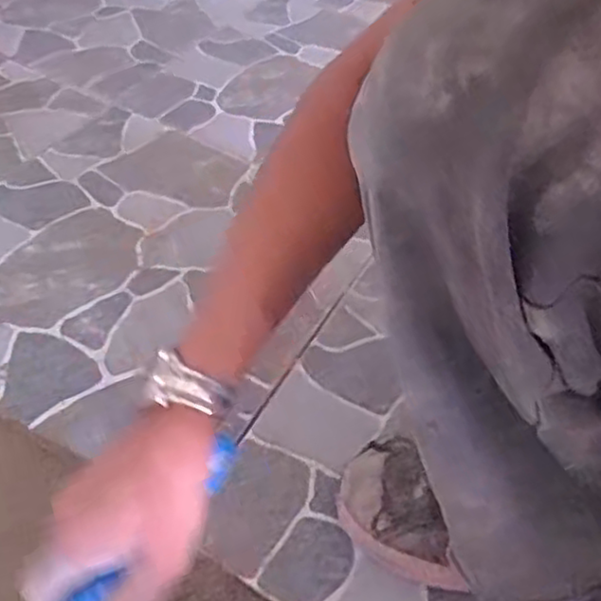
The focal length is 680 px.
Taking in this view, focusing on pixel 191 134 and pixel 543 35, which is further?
pixel 191 134

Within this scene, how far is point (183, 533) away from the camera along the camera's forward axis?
1.267ft

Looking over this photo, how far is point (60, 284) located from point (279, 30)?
1.760 feet

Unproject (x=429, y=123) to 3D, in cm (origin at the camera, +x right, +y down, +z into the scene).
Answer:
(4.2, -5.7, 21.6)

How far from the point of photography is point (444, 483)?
1.238ft

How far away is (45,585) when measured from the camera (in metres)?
0.385

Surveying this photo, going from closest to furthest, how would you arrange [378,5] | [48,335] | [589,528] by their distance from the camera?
[589,528]
[48,335]
[378,5]

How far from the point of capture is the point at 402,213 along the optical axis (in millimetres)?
250

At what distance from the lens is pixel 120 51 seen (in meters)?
0.914

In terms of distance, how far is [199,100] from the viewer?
0.869 m

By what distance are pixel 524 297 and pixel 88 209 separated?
598mm

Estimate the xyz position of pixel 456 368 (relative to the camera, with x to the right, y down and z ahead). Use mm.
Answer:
(73, 31, 328)

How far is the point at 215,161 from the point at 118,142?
12.2 centimetres

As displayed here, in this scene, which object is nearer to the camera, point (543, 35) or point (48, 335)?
point (543, 35)

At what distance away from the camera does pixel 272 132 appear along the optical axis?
841 mm

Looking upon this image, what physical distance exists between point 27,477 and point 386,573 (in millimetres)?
284

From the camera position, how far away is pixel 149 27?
94.4 centimetres

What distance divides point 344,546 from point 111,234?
0.390 metres

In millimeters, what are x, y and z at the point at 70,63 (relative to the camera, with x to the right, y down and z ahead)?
(-310, -319, 884)

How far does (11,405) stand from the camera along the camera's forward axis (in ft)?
1.900

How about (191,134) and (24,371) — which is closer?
(24,371)

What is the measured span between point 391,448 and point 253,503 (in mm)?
115

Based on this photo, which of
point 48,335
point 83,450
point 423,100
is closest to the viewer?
point 423,100
